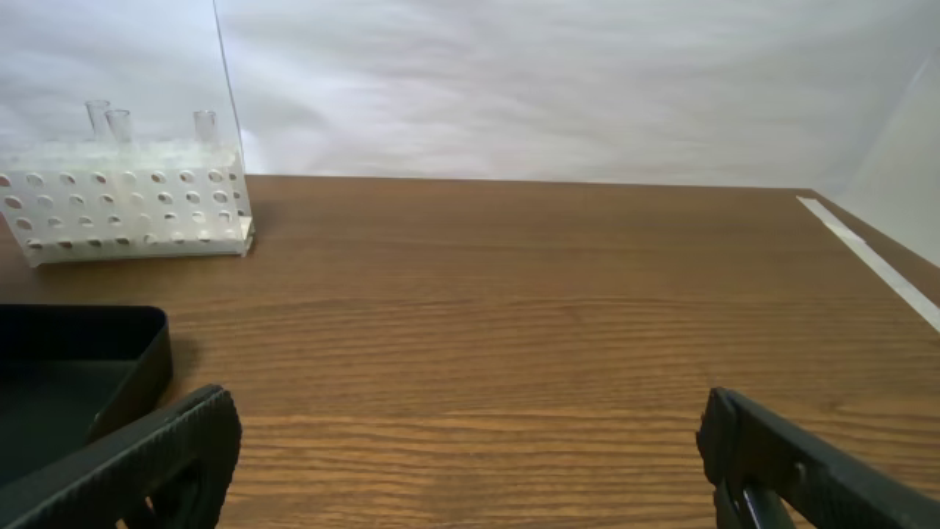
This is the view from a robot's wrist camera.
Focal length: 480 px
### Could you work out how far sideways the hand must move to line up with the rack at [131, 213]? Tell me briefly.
From here, 311 mm left.

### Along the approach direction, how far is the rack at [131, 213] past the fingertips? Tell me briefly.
282 mm forward.

